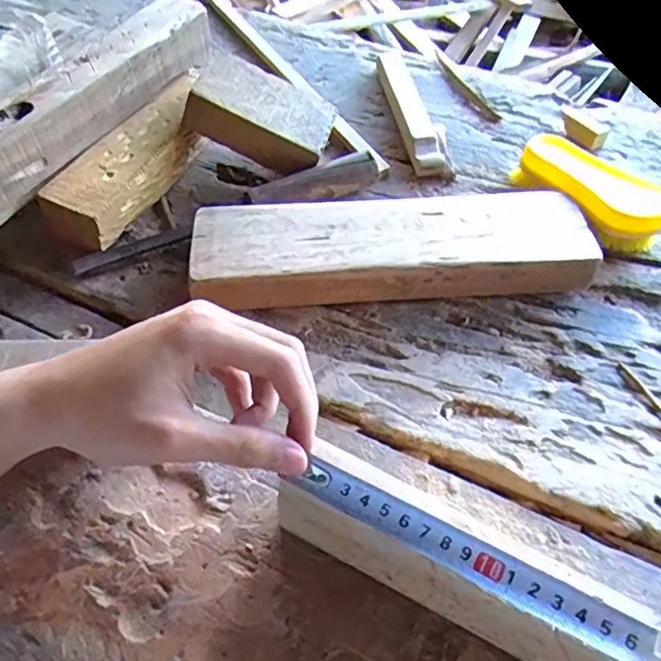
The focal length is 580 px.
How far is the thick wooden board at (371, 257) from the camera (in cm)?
42.8
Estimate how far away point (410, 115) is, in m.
0.538
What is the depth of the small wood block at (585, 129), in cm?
52.7
